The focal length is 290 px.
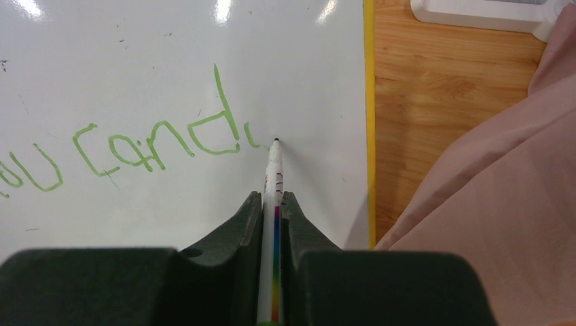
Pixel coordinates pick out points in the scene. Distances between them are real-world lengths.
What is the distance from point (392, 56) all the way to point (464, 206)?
32.8 centimetres

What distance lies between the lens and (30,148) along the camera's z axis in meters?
0.195

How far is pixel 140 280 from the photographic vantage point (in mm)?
32

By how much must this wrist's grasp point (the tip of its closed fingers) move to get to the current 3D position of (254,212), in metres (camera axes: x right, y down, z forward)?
(-0.006, 0.000, -0.038)

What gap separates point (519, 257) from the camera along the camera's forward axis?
3.57 inches

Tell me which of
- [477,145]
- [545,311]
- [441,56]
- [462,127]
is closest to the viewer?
[545,311]

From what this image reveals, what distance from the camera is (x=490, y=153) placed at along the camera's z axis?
10.1 centimetres

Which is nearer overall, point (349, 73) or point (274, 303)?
point (274, 303)

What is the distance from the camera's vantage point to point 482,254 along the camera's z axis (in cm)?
10.4

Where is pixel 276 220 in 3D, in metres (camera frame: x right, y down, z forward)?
(-0.004, 0.026, 0.127)

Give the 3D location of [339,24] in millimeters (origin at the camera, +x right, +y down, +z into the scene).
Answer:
(29, -74, 156)

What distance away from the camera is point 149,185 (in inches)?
8.43

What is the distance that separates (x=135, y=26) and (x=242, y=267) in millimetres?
147

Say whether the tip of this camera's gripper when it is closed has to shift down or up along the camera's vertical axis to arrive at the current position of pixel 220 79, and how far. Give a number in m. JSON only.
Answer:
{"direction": "up", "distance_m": 0.068}

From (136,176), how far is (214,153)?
0.062 m

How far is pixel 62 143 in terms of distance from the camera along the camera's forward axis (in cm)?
19.4

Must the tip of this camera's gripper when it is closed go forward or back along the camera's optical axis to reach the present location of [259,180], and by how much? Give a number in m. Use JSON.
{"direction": "forward", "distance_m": 0.064}

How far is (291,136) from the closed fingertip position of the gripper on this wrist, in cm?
5.8

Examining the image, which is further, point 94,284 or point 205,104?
point 205,104

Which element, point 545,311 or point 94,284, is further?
point 545,311

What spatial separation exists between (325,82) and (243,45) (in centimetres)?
5.2

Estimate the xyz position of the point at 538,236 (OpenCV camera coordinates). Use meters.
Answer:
(0.072, 0.021, 0.082)

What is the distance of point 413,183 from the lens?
32.4 centimetres

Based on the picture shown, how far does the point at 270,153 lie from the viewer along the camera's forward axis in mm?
189

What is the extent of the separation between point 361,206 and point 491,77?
0.900 feet

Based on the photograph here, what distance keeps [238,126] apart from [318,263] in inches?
6.37

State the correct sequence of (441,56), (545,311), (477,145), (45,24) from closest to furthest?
(545,311) → (477,145) → (45,24) → (441,56)
